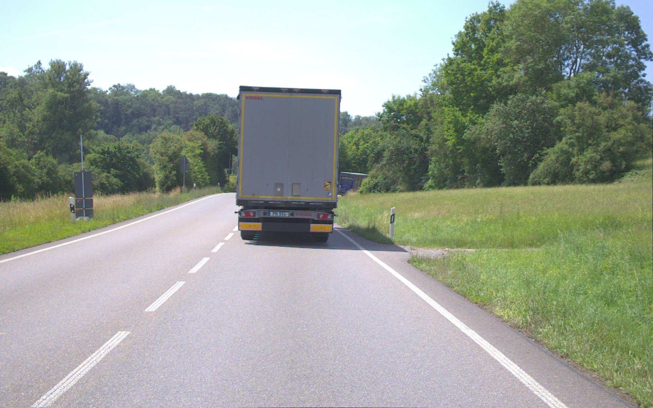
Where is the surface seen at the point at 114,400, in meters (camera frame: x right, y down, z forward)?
(-1.49, 1.42, 8.28)

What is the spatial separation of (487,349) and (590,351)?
3.19 ft

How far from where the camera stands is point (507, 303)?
1530cm

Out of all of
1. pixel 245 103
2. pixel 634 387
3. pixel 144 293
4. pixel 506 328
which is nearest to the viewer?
pixel 634 387

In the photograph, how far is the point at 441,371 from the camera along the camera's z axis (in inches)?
385

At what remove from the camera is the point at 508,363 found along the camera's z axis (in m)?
10.3

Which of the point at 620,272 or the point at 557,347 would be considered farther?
the point at 620,272

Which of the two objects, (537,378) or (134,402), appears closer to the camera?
(134,402)

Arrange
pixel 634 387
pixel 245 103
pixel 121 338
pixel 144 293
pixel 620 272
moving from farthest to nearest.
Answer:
pixel 245 103, pixel 620 272, pixel 144 293, pixel 121 338, pixel 634 387

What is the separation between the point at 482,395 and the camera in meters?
8.74

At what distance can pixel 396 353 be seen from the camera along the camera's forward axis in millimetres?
10882

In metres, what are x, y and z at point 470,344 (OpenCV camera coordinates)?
(1.43, 1.41, 11.42)

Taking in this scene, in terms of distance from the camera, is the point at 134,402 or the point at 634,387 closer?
the point at 134,402

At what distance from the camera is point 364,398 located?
848 centimetres

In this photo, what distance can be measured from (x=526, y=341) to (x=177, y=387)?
432 cm

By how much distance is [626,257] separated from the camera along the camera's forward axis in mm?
20595

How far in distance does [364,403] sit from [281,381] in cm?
100

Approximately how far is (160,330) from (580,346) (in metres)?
4.29

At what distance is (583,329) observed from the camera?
1250 centimetres

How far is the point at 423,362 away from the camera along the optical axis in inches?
409

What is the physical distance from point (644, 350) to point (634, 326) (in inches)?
57.8

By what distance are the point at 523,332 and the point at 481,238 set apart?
19484 mm

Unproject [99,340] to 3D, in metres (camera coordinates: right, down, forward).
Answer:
(-2.18, 1.36, 11.30)
